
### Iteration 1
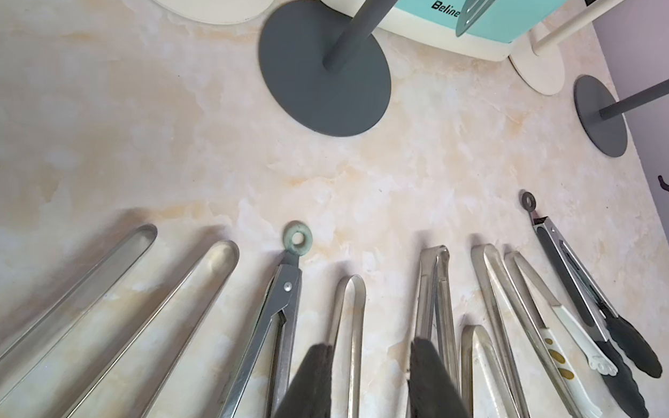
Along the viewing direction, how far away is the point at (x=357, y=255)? Roughly 32.0 cm.

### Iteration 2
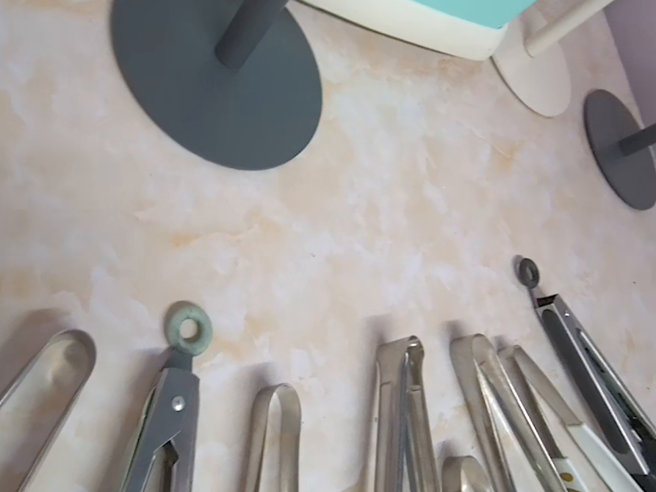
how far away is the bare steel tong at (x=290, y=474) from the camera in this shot Roughly 24.3 cm.
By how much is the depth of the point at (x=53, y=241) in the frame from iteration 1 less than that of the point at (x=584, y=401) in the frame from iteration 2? 19.4 cm.
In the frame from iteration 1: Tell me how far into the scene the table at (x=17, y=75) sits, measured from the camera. Roughly 24.0 cm.
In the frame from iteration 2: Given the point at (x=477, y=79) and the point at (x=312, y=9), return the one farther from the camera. The point at (x=477, y=79).
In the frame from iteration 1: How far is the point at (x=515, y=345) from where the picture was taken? Roughly 37.9 cm.
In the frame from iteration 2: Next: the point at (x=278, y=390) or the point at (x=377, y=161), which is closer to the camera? The point at (x=278, y=390).
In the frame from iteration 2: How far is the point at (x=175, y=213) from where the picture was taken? Roughly 25.4 cm.
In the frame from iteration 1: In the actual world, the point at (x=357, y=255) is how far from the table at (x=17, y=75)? Roughly 26.5 cm.
